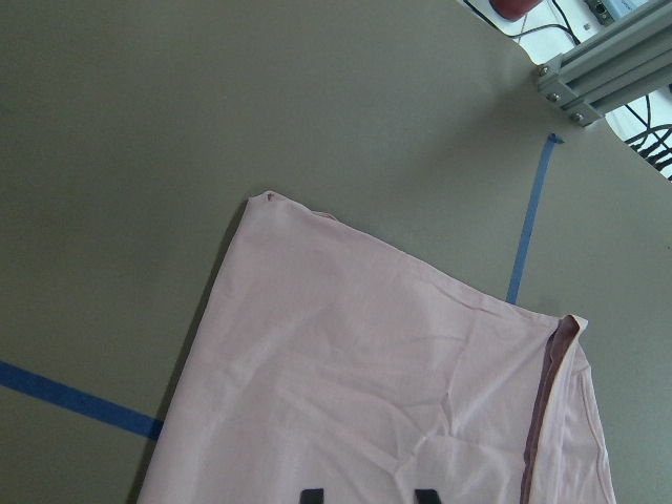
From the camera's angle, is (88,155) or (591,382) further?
(591,382)

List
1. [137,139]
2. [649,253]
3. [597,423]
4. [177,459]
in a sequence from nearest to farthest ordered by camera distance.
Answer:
[177,459] → [137,139] → [597,423] → [649,253]

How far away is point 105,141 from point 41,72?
48mm

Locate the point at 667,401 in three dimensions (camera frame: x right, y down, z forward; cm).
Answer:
(31.0, 13.8, 45.5)

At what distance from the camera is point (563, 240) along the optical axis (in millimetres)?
432

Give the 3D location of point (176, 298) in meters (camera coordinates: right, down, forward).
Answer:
(-0.090, 0.025, 0.276)

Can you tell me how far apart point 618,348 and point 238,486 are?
0.354 m

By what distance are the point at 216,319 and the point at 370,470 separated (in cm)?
13.6

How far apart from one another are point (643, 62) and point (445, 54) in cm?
15.3

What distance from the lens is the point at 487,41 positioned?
43.6 centimetres

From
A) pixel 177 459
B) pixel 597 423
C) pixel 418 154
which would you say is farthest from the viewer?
pixel 597 423

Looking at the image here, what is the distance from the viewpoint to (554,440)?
0.383 meters

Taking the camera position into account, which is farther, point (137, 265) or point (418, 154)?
point (418, 154)

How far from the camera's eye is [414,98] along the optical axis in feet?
1.263

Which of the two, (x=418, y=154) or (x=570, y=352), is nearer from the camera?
(x=418, y=154)

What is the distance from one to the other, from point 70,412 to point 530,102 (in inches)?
16.93

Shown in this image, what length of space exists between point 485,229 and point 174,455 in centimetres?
27.6

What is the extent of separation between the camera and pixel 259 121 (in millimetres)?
320

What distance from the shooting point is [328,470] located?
296mm

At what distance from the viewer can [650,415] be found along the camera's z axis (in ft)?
1.443

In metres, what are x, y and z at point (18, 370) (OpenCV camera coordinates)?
(-0.154, 0.056, 0.236)

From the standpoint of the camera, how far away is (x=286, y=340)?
299 millimetres

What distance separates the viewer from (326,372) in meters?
0.307
